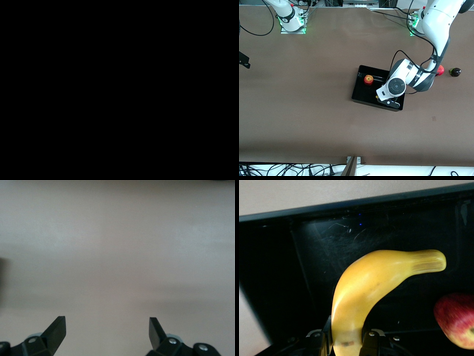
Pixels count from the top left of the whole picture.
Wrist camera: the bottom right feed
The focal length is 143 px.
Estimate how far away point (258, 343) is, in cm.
29.8
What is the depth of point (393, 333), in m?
0.27
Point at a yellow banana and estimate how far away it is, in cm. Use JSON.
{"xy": [378, 279], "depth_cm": 10.8}
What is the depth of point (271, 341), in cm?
14.9
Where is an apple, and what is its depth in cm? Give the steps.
Location: (455, 323)
Endpoints: (453, 293), (453, 342)
Span in the image = 342 − 293 = 49 px
True span ≈ 6.9 cm
Depth = focal length × true span ÷ span in the image = 143 × 6.9 ÷ 49 = 20.1 cm
